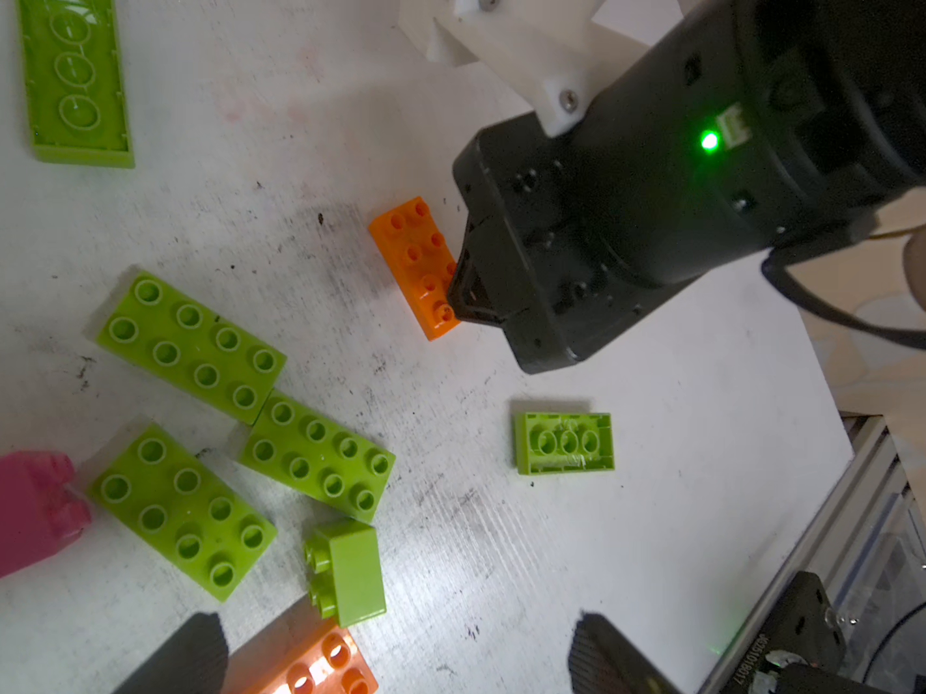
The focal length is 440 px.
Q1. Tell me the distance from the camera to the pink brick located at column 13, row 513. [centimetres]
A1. roughly 12.7 cm

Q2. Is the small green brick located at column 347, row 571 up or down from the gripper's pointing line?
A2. down

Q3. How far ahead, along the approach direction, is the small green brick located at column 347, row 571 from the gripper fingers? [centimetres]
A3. roughly 5.6 cm

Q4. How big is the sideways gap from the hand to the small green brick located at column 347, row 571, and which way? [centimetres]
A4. left: 1.9 cm

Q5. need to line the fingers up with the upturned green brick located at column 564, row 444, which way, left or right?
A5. right

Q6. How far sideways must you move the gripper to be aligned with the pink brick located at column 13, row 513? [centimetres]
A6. left: 11.2 cm

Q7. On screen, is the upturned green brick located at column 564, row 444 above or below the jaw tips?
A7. above

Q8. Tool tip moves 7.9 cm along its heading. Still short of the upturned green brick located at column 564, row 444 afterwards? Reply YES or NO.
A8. YES

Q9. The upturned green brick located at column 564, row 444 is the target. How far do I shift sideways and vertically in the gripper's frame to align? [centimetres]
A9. right: 9.4 cm; down: 4.9 cm

